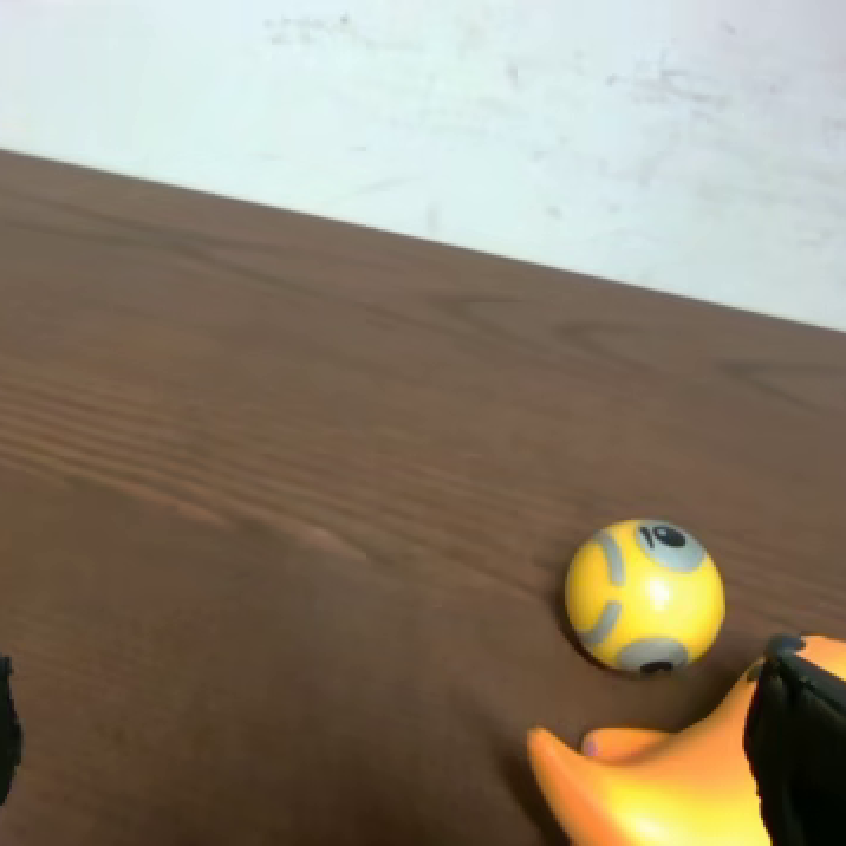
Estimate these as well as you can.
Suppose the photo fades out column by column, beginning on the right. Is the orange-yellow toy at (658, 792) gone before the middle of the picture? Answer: yes
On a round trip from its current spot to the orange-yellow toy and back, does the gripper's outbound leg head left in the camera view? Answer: no
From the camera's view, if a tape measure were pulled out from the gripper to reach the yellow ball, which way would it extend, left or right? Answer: right
